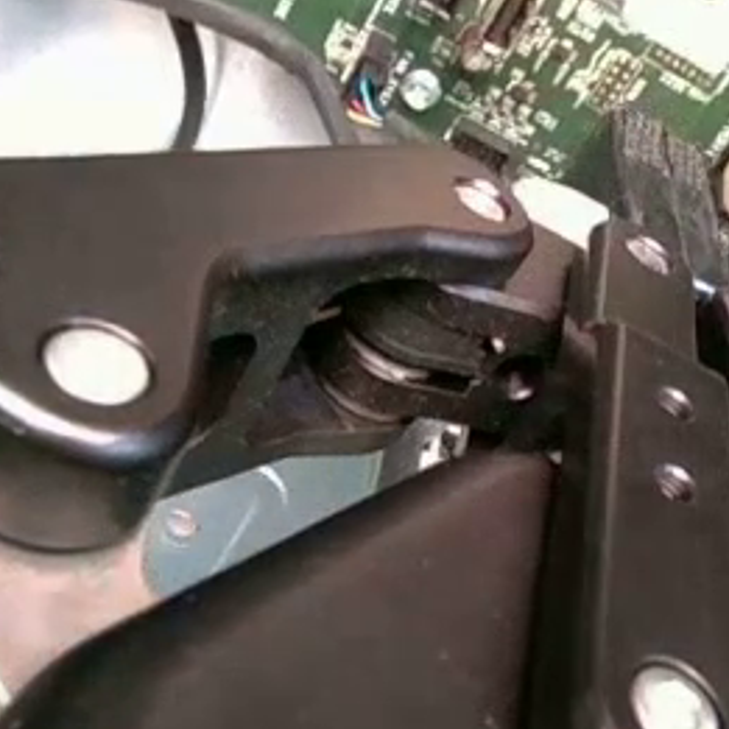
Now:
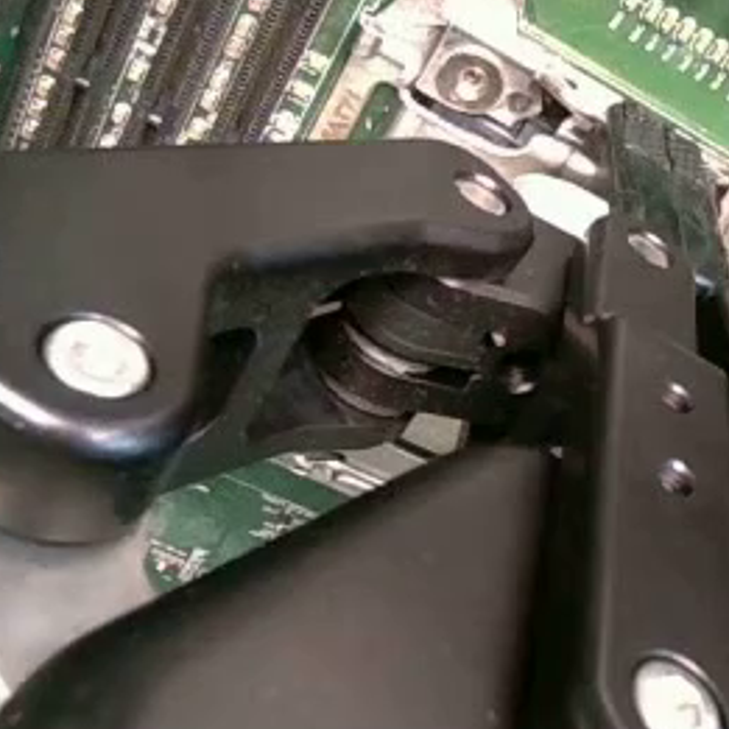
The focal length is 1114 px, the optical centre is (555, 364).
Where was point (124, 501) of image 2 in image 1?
on the gripper
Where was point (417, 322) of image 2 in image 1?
moved
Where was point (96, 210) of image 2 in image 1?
on the gripper
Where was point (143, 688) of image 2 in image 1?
on the gripper
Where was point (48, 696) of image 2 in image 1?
on the gripper
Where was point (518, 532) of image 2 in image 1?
on the gripper
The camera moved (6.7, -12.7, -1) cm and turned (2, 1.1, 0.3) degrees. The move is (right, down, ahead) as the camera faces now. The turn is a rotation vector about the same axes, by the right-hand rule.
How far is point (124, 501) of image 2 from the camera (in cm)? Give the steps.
In image 1: it moves with the camera, so can't triangulate
Depth ≈ 7.4 cm
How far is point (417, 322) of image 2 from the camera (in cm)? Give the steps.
In image 1: it moved, so can't triangulate
Depth ≈ 11.5 cm
